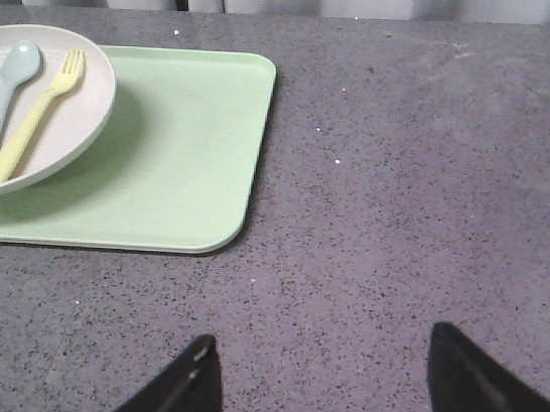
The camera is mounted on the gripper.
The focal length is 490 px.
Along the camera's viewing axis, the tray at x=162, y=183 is 0.42 m out.
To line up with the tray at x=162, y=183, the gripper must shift left.
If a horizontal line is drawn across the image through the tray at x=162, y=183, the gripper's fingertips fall below it.
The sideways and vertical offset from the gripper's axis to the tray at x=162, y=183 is 0.14 m left and 0.04 m down.
